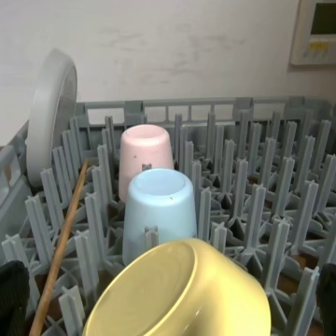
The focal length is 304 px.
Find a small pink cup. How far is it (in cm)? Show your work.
Location: (145, 153)
Opposite edges: (119, 162), (173, 162)
Apparent span = 173 - 119 = 54 px
Real span ≈ 6.5 cm
Distance = focal length · real span / apparent span = 304 · 6.5 / 54 = 36.6 cm
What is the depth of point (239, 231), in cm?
36.1
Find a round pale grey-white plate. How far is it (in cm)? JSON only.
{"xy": [50, 103], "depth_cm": 34.1}
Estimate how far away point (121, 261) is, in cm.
31.2
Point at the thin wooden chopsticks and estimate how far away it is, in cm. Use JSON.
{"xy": [62, 244], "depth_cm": 31.9}
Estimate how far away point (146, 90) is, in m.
0.60
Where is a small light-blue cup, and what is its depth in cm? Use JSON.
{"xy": [159, 210], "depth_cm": 25.0}
